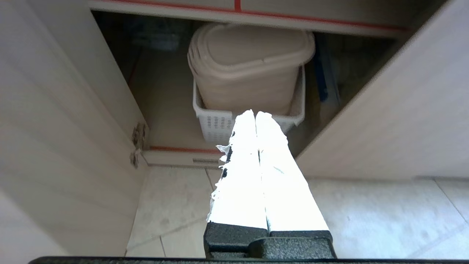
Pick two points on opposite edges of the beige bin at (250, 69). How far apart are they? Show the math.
Real span ~ 22.5 cm
Endpoints: (189, 64), (297, 73)
Span in pixels = sqrt((297 - 189)**2 + (73 - 64)**2) = 108 px
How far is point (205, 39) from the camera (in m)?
0.46
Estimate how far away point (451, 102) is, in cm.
35.3
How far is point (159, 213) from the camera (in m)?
0.69
